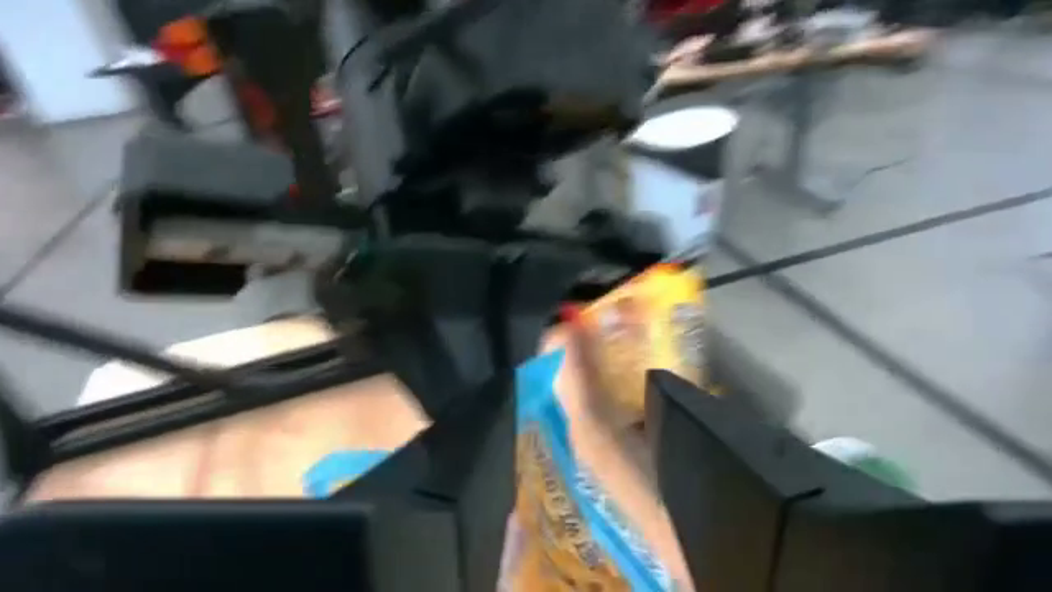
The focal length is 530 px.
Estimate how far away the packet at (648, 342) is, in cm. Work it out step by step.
Real span: about 12.7 cm
Endpoints: (588, 373), (702, 316)
Span in the image = sqrt((702 - 588)^2 + (373 - 316)^2) = 127 px
Distance = focal length * real span / span in the image = 530 * 12.7 / 127 = 53.0 cm
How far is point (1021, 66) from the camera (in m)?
4.398
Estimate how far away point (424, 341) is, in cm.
15.7
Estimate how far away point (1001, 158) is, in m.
3.021
